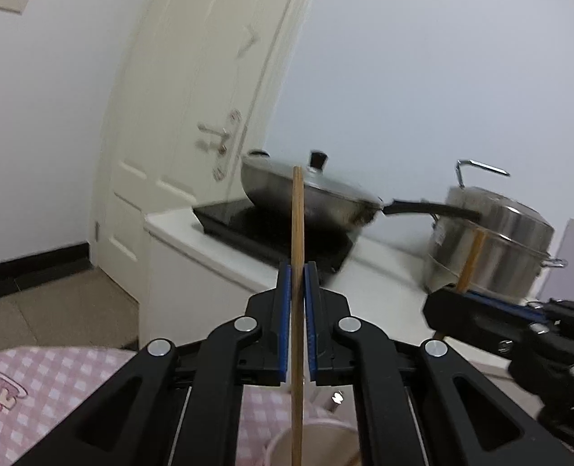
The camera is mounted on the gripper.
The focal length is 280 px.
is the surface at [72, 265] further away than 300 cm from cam no
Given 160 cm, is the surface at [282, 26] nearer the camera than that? yes
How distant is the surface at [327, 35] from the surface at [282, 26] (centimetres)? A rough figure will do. 17 cm
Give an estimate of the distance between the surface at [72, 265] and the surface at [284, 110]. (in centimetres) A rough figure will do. 146 cm
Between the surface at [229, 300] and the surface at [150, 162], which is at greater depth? the surface at [150, 162]
